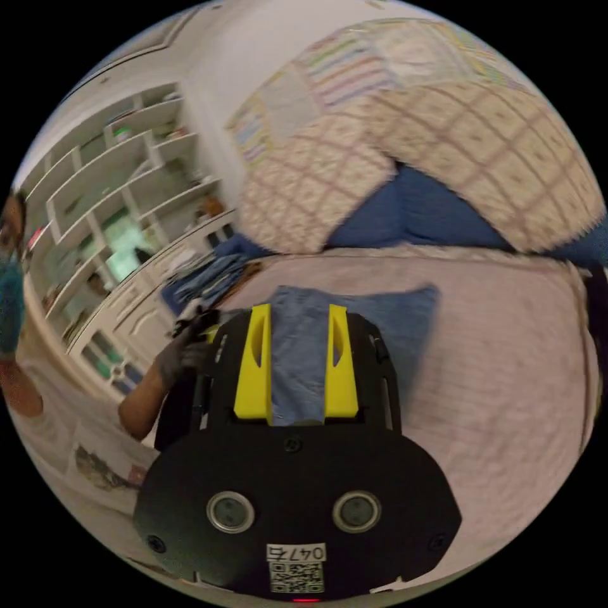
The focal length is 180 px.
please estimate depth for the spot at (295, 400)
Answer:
40.7cm.
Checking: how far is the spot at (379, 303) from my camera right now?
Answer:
53.1cm.
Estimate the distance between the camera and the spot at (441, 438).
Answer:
21.1cm.
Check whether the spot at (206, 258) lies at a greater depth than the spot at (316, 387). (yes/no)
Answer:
Yes.
